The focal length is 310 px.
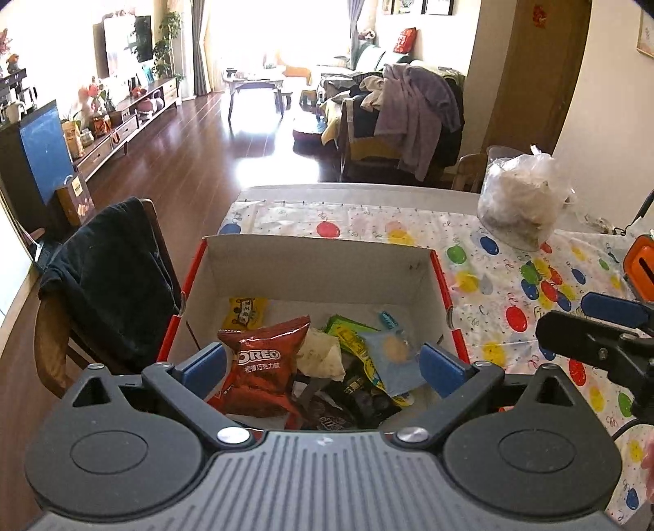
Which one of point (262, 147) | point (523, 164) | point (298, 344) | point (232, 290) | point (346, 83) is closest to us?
point (298, 344)

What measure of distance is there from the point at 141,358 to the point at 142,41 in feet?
13.02

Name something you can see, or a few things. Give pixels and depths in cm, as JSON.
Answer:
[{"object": "red cardboard box", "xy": [315, 262], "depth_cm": 36.8}, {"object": "light blue packet", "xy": [395, 360], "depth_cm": 31.8}, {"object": "green-yellow packet", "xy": [352, 339], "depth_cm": 33.5}, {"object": "yellow packet", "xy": [245, 313], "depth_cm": 36.9}, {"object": "red Oreo bag", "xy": [262, 368], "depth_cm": 24.1}]

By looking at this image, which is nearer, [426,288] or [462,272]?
[426,288]

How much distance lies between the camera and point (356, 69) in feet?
11.26

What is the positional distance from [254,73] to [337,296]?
134.63 inches

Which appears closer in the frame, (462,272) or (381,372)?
(381,372)

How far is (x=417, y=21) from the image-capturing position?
2133 millimetres

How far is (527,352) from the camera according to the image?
0.37 metres

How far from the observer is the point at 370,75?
1.78m

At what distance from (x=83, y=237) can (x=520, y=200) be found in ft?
2.69

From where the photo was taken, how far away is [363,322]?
15.67 inches

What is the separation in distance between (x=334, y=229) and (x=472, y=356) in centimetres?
31.1

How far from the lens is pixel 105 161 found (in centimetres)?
195.9

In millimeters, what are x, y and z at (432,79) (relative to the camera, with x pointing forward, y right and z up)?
(1588, 690, 1233)

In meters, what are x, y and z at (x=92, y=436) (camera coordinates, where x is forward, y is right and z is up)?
(0.048, -0.054, -0.038)

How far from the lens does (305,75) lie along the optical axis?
144.58 inches

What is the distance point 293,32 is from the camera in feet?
10.87
